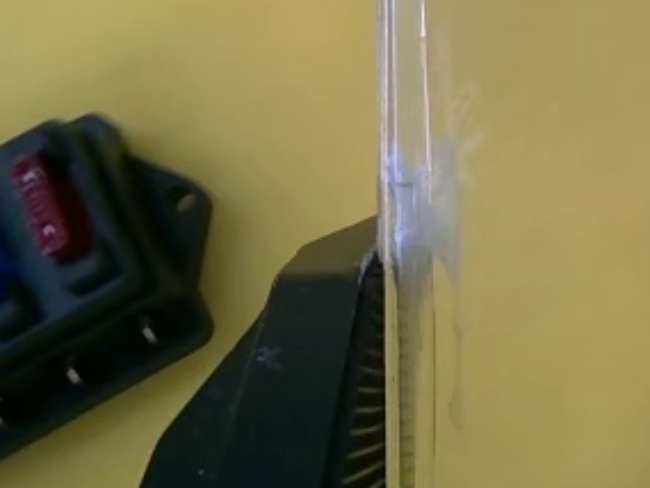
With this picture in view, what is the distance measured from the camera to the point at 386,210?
90 mm

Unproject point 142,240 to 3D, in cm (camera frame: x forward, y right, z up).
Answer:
(16.0, -3.0, 0.1)

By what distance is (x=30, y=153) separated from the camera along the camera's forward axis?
16.0 cm

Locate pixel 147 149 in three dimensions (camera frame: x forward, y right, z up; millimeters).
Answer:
(180, -34, 19)

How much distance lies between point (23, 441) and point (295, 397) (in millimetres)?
109

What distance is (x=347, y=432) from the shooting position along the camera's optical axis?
0.065 metres

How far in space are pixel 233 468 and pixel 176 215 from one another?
105 mm

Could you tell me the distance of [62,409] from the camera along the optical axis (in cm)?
16.2

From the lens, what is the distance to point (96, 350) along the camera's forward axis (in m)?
0.163

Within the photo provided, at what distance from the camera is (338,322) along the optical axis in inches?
2.84

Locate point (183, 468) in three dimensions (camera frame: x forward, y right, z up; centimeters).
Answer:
(6.6, -0.9, -1.5)

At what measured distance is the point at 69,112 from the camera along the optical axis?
187mm

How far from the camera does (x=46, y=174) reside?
0.159 metres

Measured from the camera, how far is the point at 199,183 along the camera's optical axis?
175 mm
